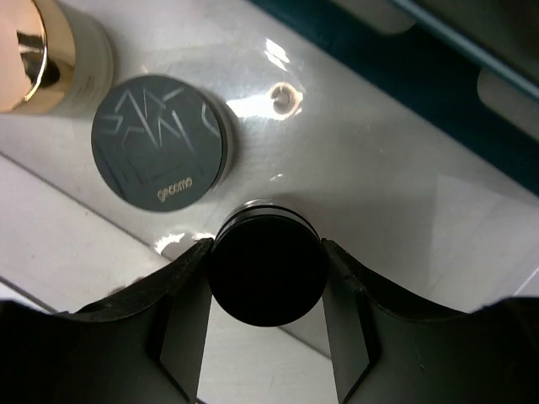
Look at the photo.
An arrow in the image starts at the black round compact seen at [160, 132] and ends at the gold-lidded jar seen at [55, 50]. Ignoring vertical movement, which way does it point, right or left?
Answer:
left
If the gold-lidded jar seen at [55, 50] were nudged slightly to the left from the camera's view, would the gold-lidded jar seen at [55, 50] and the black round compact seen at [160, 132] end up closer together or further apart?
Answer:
further apart
